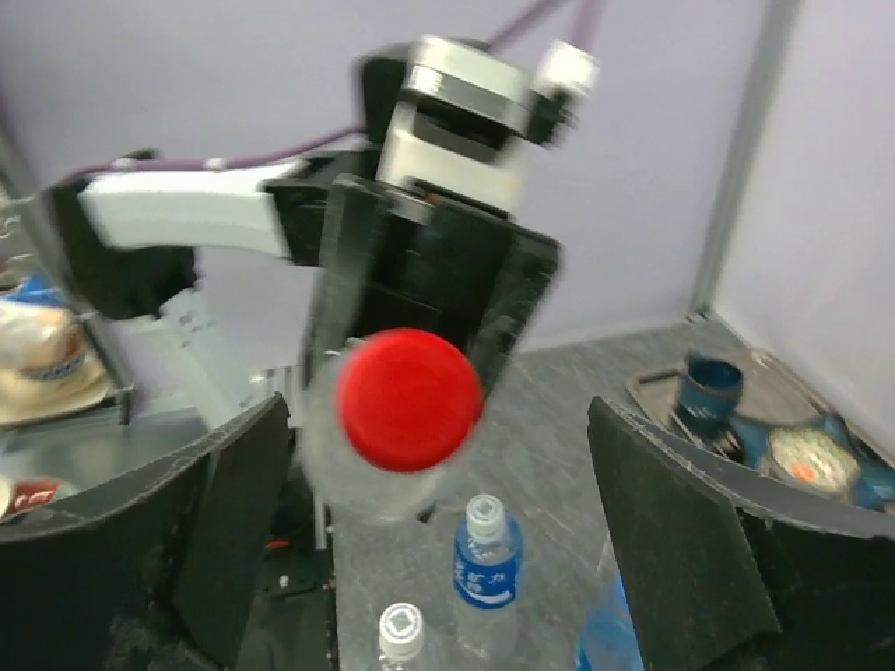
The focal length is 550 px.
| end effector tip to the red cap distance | 1.5 inches. |
